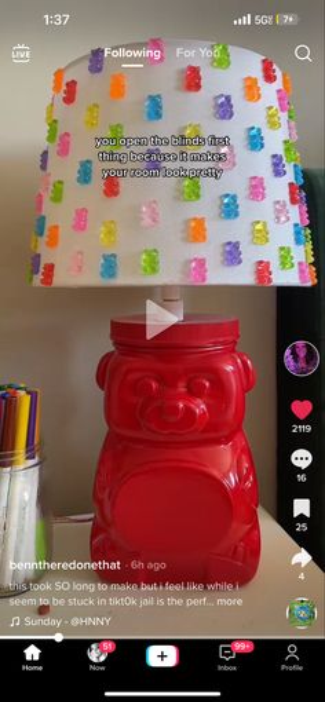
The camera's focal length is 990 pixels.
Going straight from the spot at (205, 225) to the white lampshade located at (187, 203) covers 2.5 cm.
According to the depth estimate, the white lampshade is 87.0 cm from the camera.
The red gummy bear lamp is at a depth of 86.8 cm.
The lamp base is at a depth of 94.0 cm.
